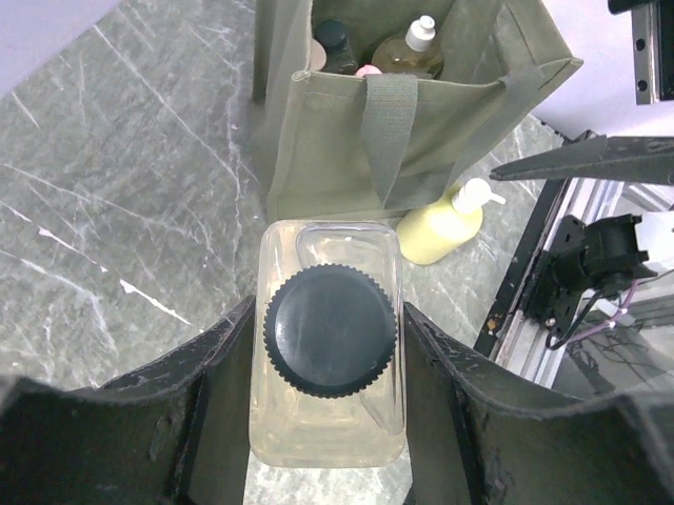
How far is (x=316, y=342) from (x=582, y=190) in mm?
733

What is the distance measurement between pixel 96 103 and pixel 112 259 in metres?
0.224

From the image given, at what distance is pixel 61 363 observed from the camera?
45.5 centimetres

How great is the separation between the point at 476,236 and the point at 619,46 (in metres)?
0.350

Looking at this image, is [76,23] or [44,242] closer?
[44,242]

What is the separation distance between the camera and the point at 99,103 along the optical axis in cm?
55.4

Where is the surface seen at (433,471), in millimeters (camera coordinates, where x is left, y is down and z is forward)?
(-20, 44, 83)

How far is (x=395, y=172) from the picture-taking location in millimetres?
355

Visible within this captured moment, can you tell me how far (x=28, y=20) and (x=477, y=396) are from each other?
2.210ft

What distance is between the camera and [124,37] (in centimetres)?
59.2

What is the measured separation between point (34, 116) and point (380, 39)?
460 millimetres

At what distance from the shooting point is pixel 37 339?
45.7 cm

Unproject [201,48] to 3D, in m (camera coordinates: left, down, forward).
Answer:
(0.202, -0.311, 0.615)

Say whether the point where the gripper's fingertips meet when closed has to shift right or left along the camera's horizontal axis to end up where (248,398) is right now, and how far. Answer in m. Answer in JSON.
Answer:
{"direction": "left", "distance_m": 0.025}

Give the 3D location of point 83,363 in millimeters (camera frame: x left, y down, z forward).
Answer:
(284, 122, 460)

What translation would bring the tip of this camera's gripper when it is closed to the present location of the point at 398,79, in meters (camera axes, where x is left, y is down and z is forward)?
(-0.043, -0.143, 0.141)

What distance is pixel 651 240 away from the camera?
1.542 feet

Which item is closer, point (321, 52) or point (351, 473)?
point (321, 52)

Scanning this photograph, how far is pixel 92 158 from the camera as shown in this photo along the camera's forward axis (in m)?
0.530

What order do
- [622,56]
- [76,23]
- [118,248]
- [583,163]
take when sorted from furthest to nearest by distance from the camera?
1. [622,56]
2. [76,23]
3. [118,248]
4. [583,163]

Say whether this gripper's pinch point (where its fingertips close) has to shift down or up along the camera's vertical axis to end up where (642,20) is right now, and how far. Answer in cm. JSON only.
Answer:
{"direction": "up", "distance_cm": 13.3}

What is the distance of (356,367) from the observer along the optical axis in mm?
106

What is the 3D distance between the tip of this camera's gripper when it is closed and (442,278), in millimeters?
465

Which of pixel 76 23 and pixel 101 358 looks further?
pixel 76 23

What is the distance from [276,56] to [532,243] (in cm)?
47.1

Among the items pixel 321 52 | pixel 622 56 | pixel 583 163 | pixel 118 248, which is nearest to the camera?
pixel 583 163

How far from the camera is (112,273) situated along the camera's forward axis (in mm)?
495
